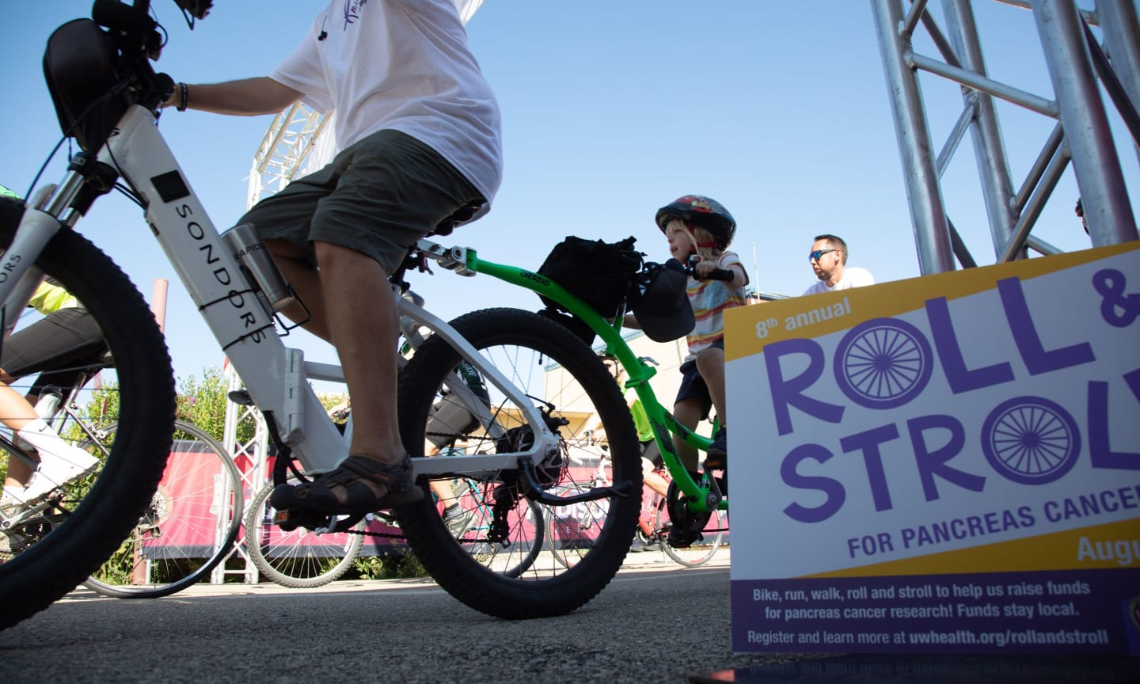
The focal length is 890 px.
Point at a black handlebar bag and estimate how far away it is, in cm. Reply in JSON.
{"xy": [85, 82], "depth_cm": 146.8}
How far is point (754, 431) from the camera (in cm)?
123.6
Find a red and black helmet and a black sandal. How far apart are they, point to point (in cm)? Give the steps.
Red and black helmet: at (700, 217), depth ≈ 293.2 cm
Black sandal: at (352, 489), depth ≈ 142.8 cm
Offset in the image plane ≈ 101.5 cm
Depth offset = 293.2 - 142.8 = 150.4 cm
Distance = √(offset in the image plane² + depth offset²) = √(101.5² + 150.4²) = 181.4 cm
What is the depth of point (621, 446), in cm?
203.3
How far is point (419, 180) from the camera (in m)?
1.641
